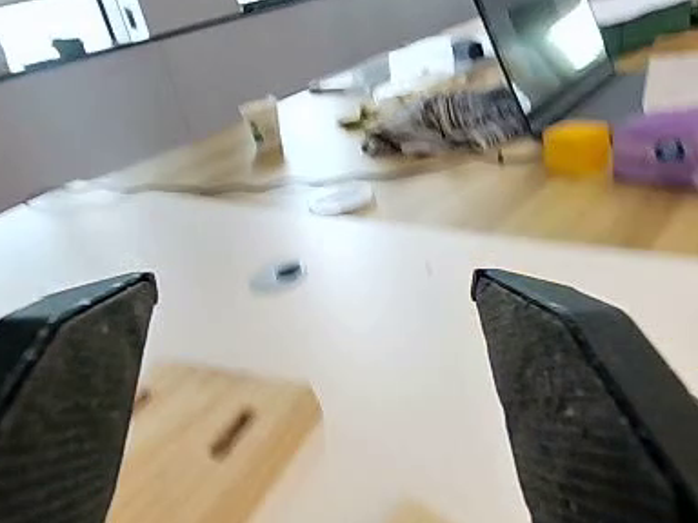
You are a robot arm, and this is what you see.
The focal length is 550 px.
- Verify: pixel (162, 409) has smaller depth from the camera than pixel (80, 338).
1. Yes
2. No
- 2.
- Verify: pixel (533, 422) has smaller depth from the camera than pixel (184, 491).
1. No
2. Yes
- 2.
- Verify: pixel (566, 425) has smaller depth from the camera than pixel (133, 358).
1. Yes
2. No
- 1.
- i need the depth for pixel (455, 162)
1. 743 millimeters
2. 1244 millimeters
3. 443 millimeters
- 1.
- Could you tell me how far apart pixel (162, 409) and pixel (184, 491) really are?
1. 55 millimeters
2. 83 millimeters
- 2.
